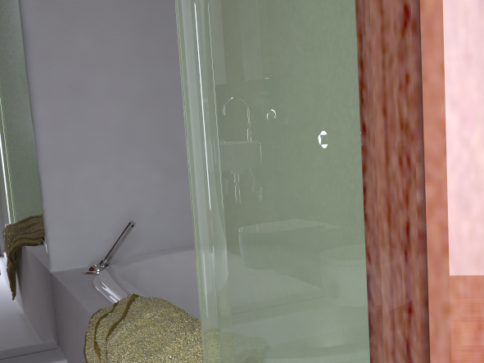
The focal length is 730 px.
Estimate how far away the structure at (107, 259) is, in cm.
295.5
